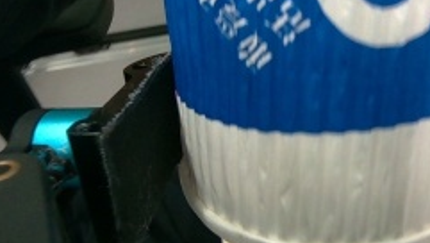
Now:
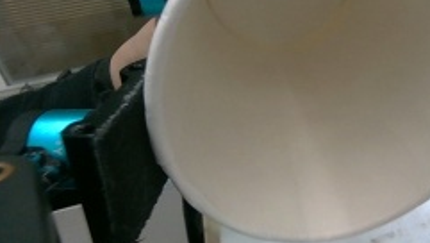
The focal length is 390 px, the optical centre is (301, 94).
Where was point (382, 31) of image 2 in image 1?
out of view
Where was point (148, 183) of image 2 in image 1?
on the gripper
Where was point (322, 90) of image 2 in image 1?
out of view
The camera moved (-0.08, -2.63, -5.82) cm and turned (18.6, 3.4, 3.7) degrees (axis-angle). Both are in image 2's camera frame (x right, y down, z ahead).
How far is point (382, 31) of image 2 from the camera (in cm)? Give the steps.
In image 1: out of view, so can't triangulate
Estimated depth: about 13.7 cm
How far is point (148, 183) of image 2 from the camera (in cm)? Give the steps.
In image 1: it moves with the camera, so can't triangulate
Estimated depth: about 8.4 cm
